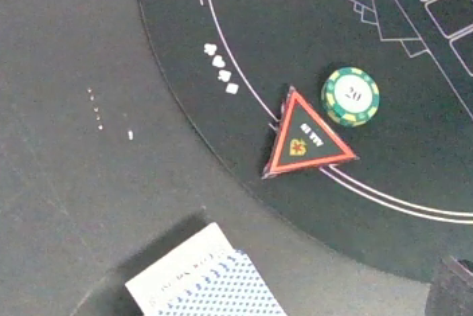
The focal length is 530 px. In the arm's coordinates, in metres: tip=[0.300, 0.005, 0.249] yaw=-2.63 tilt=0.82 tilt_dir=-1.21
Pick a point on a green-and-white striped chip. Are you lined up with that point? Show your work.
Green-and-white striped chip: at (350, 93)
Spot straight below the gripper: (127, 299)
Gap right in the image ~ 0.149 m
Gap up in the image ~ 0.138 m
Image right, in the arm's axes = (cos(yaw), sin(yaw)) = (cos(-2.63), sin(-2.63)) = (-0.872, -0.490)
Image up, in the arm's axes = (-sin(yaw), cos(yaw)) = (0.490, -0.872)
Move = gap right * image right + gap up * image up = 0.149 * (-0.872, -0.490) + 0.138 * (0.490, -0.872) = (-0.062, -0.193) m
Goal = tip + move = (0.300, 0.005) + (-0.062, -0.193) = (0.238, -0.188) m
Length of the move = sqrt((-0.062)**2 + (-0.193)**2) = 0.203 m
Lined up (within 0.02 m)? 0.203 >= 0.02, so no
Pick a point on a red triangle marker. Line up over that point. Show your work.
Red triangle marker: at (308, 143)
Spot straight below the gripper: (127, 299)
Gap right in the image ~ 0.116 m
Gap up in the image ~ 0.101 m
Image right, in the arm's axes = (cos(yaw), sin(yaw)) = (cos(-2.63), sin(-2.63)) = (-0.872, -0.490)
Image up, in the arm's axes = (-sin(yaw), cos(yaw)) = (0.490, -0.872)
Move = gap right * image right + gap up * image up = 0.116 * (-0.872, -0.490) + 0.101 * (0.490, -0.872) = (-0.052, -0.145) m
Goal = tip + move = (0.300, 0.005) + (-0.052, -0.145) = (0.248, -0.140) m
Length of the move = sqrt((-0.052)**2 + (-0.145)**2) = 0.154 m
Lined up before the move (within 0.02 m)? 0.154 >= 0.02, so no
